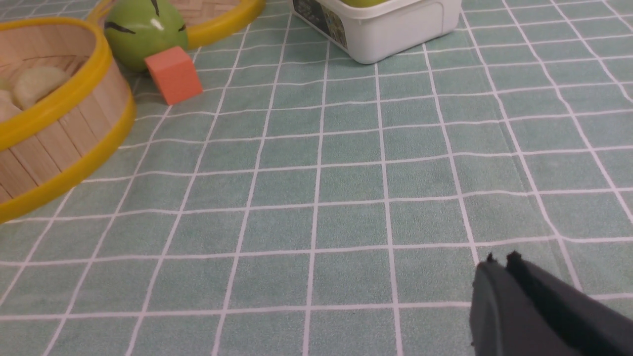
depth of point column 518, row 279: 9.8 cm
the steamer @ column 64, row 128 z distance from camera: 34.0 cm
point column 374, row 211 distance from viewpoint: 29.9 cm
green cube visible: N
